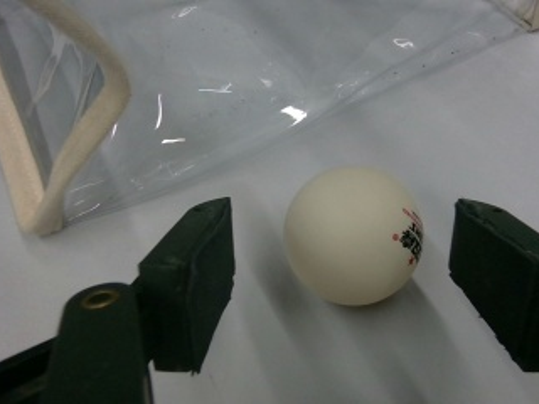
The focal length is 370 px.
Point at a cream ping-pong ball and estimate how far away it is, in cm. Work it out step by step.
Pixel: (354, 223)
Endpoints: (353, 167), (353, 305)
Span in the image = 305 - 167 = 138 px
Real span ≈ 3.7 cm
Distance = focal length * real span / span in the image = 370 * 3.7 / 138 = 9.9 cm
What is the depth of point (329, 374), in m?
0.104
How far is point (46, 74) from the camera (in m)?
0.163
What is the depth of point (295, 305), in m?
0.114
